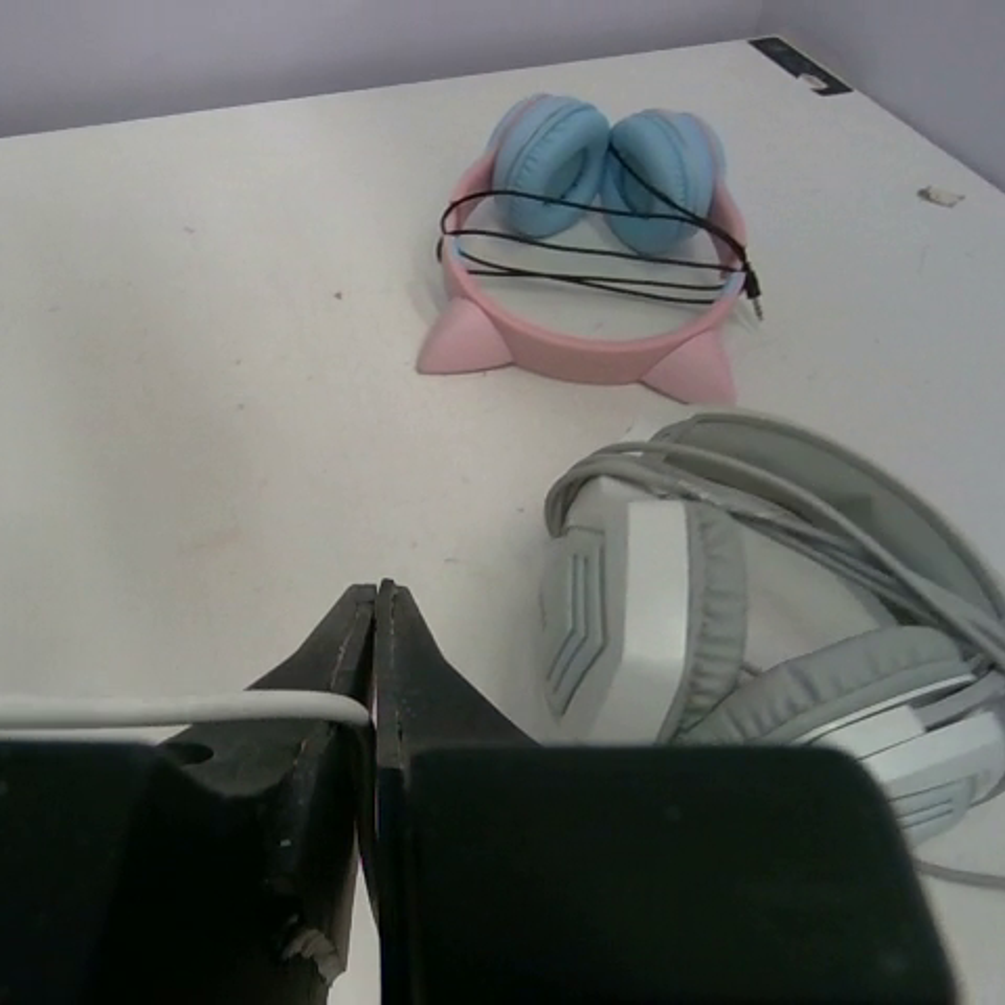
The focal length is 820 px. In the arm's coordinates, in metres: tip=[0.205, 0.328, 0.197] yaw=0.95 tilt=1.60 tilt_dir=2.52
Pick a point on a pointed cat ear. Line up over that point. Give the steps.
Pointed cat ear: pixel (463, 344)
Spot straight below the gripper: (369, 899)
Gap right in the image ~ 0.040 m
Gap up in the image ~ 0.274 m
Image right, in the arm's axes = (cos(yaw), sin(yaw)) = (cos(0.95), sin(0.95)) = (0.582, 0.813)
Image up, in the arm's axes = (-sin(yaw), cos(yaw)) = (-0.813, 0.582)
Move = gap right * image right + gap up * image up = 0.040 * (0.582, 0.813) + 0.274 * (-0.813, 0.582) = (-0.199, 0.192) m
New position = tip + move = (0.205, 0.328) + (-0.199, 0.192) = (0.006, 0.520) m
Distance to move = sqrt((-0.199)**2 + 0.192**2) = 0.277 m
Already lined up (within 0.02 m)? 0.277 >= 0.02, so no
